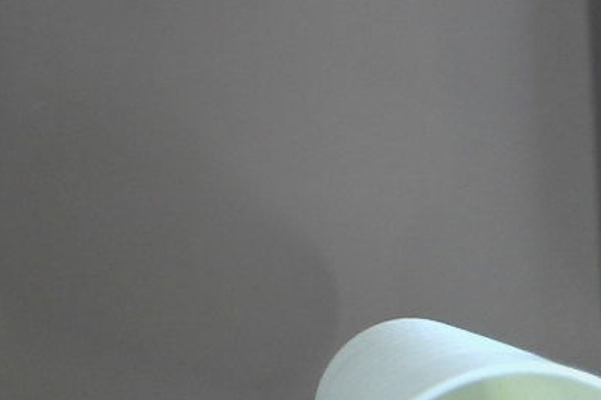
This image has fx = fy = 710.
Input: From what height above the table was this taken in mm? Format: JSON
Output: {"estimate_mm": 254}
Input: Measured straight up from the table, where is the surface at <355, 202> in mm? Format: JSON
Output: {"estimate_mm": 0}
